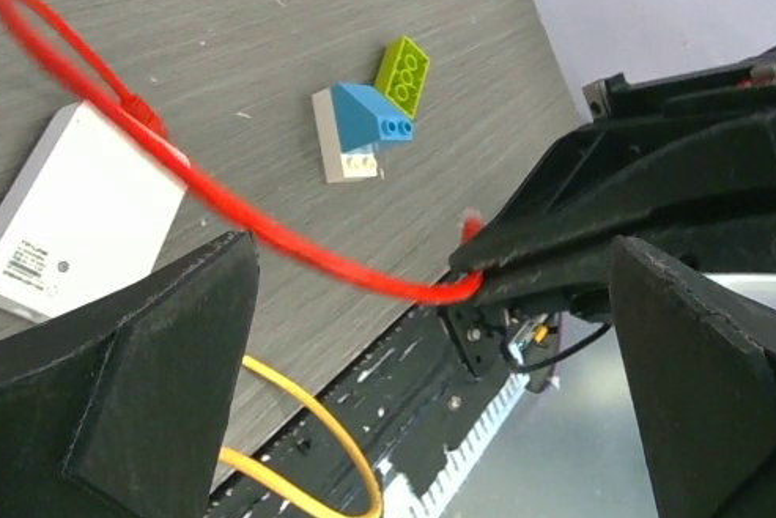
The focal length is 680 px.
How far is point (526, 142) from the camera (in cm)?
70.1
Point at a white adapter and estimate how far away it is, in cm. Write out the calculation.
Position in the image: (68, 246)
Endpoints: (27, 318), (132, 142)
Apparent span = sqrt((132 - 27)^2 + (318 - 142)^2) = 205 px
Physical span: about 9.3 cm
Depth = focal length * physical span / apparent span = 680 * 9.3 / 205 = 30.8 cm
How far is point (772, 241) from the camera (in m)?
0.209
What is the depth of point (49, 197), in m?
0.300
